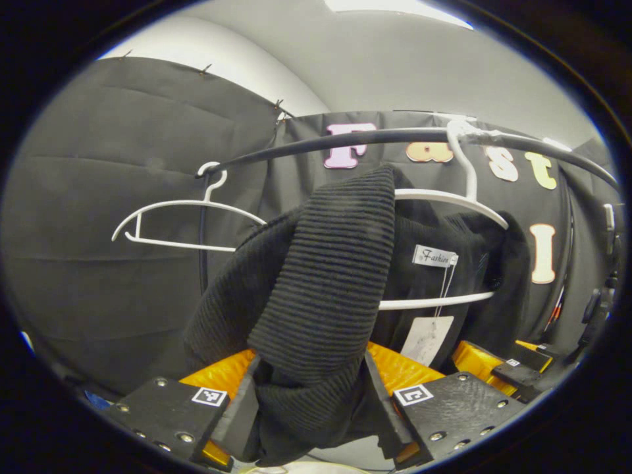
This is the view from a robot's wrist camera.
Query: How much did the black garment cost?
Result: I can't tell from the photo.
Query: What's the depth of the black ribbed knit garment @ (323, 276) in this frame (inches)? Tell me briefly.
Result: About 3.5 inches.
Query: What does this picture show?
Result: It shows a robot gripper at a black ribbed garment on a white hanger, in front of a dark backdrop with colourful letters.
Query: Tell me if the black curved rail @ (349, 139) is nearer to the camera than 20 inches. Yes or no?
Result: Yes
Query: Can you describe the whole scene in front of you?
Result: My gripper's jaws are around a black ribbed garment that hangs on a white hanger from a dark rail, with an empty white hanger to its left. Behind them is a dark fabric backdrop with colourful letters on it. The view is round and distorted, as through a fisheye lens, with a pale ceiling above.
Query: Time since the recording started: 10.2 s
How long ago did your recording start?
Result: The recording started 10.2 seconds ago.
